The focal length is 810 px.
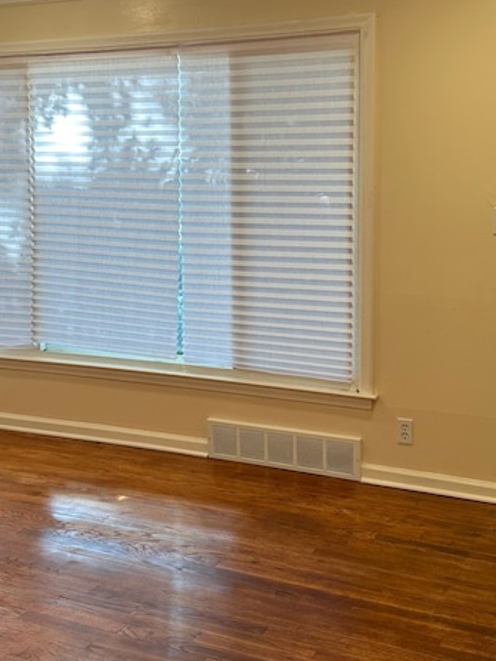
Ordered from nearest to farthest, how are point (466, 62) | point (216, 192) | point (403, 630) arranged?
point (403, 630), point (466, 62), point (216, 192)

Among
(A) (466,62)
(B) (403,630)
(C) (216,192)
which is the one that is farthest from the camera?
(C) (216,192)

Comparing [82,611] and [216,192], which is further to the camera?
[216,192]

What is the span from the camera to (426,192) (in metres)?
3.63

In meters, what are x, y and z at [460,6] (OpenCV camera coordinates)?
(0.94, -1.43, 3.42)

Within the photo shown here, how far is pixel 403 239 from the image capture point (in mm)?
3717

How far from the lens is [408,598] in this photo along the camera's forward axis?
115 inches

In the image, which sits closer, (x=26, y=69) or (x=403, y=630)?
(x=403, y=630)

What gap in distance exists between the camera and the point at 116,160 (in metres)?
4.34

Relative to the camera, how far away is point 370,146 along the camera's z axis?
145 inches

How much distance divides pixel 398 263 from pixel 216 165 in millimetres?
1072

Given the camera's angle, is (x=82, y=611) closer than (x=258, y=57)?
Yes

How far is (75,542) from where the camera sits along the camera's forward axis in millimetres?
3404

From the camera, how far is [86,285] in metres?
4.58

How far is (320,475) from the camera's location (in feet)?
13.4

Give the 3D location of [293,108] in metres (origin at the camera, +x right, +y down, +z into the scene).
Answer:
(0.22, -1.08, 3.85)

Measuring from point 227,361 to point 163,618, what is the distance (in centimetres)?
166

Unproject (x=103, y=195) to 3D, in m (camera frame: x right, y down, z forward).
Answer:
(-0.79, -0.75, 4.42)

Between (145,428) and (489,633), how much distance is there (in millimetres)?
2334

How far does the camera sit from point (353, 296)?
3873 millimetres

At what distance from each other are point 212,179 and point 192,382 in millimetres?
1079

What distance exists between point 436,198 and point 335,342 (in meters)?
0.86

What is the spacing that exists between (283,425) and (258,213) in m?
1.08
